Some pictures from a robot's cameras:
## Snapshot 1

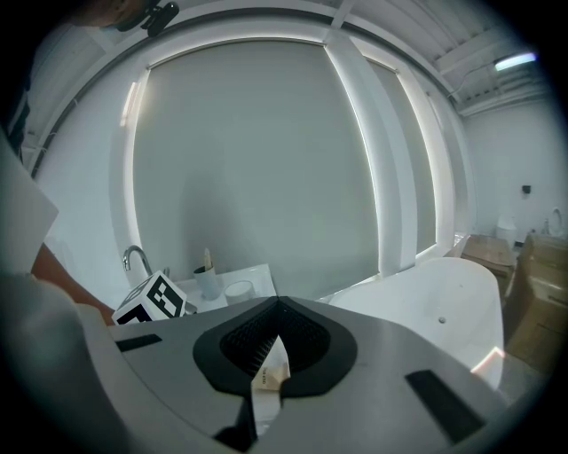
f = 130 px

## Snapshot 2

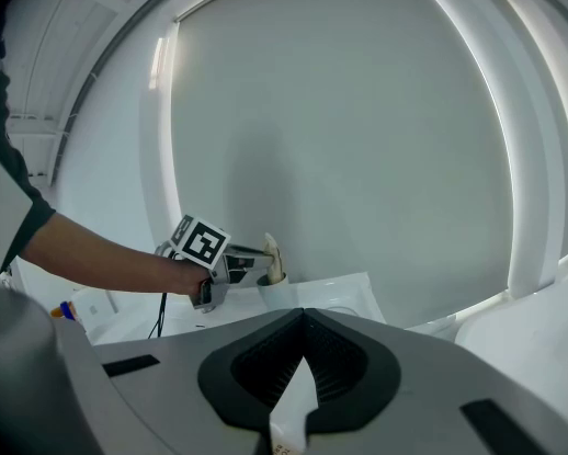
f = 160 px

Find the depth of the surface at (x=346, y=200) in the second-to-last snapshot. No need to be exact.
Estimated at 75 cm.
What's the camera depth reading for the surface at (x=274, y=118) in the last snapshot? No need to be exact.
53 cm or so.
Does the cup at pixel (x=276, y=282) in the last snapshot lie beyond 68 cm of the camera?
no
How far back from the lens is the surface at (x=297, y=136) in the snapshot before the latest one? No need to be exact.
I'd estimate 65 cm.
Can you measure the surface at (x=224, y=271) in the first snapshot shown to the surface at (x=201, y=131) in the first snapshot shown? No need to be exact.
76 cm
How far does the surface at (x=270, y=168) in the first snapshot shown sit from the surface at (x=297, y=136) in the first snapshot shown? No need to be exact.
~25 cm
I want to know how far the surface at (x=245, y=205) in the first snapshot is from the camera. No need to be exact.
Around 65 cm.
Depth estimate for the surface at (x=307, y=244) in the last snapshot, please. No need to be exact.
That's 58 cm.
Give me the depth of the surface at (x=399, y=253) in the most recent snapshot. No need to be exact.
Maybe 49 cm.
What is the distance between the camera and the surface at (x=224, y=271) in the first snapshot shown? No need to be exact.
It's roughly 66 cm from the lens.
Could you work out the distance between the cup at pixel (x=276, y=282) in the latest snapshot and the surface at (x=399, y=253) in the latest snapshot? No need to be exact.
Just about 44 cm.
